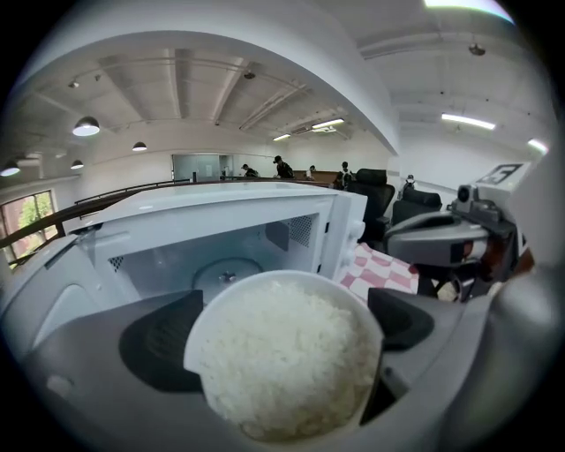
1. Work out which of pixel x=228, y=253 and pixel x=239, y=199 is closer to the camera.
Pixel x=239, y=199 is the nearer one.
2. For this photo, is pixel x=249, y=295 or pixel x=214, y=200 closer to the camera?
Pretty sure it's pixel x=249, y=295.
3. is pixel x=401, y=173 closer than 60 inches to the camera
no
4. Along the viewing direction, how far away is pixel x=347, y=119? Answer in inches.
Pixel x=347, y=119 sits about 124.5 inches away.
